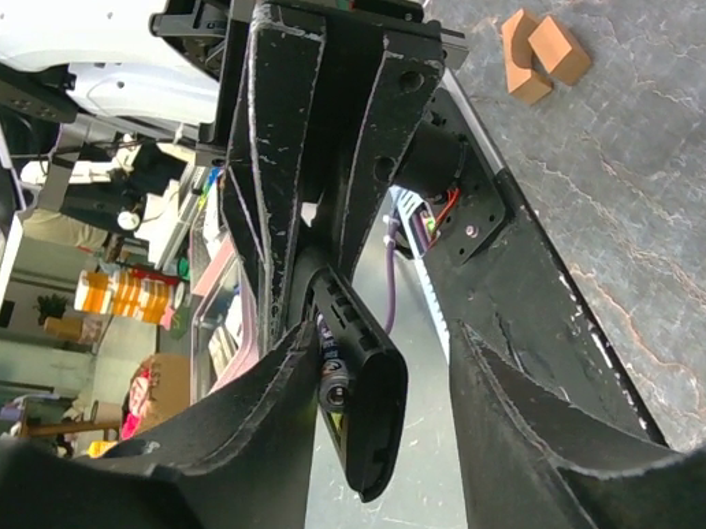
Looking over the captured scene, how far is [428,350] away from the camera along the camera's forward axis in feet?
1.674

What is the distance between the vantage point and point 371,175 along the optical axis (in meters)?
0.207

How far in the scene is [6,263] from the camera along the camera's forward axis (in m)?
0.776

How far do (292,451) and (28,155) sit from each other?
2.663 feet

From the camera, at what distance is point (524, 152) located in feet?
1.545

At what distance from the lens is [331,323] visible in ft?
0.526

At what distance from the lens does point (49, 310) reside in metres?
5.285

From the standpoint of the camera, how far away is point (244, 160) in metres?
0.226

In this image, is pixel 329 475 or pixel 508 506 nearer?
pixel 508 506

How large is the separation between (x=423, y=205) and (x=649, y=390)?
0.945 ft

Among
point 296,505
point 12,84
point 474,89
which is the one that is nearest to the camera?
point 296,505

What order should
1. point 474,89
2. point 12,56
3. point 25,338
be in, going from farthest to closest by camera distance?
point 25,338 > point 474,89 > point 12,56

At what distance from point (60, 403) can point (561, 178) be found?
5.613 meters

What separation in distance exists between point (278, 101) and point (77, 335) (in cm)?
572.2

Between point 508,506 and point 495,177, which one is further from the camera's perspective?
point 495,177

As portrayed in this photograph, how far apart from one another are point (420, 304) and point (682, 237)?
9.76 inches

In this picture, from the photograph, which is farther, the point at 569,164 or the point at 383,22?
the point at 569,164

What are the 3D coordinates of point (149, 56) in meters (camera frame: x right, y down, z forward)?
(-0.120, -0.124, 0.358)

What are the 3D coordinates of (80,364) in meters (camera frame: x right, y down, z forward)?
(-2.373, 0.873, 5.306)

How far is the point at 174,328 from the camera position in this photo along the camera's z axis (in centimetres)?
418.8

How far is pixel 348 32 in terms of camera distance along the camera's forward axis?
185mm

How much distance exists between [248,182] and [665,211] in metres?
0.259

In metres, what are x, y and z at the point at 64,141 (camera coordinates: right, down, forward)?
(-0.375, -0.161, 0.794)
